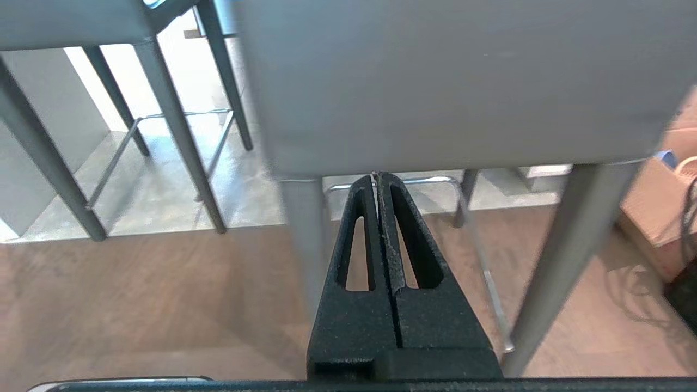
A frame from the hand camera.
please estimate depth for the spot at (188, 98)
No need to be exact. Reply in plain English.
The depth of the spot at (188, 98) is 163 centimetres.
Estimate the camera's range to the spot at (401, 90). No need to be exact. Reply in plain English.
The estimated depth of the spot at (401, 90) from the camera is 28 centimetres.
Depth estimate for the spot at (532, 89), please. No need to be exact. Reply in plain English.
Relative to the camera, the spot at (532, 89) sits at a depth of 29 centimetres.
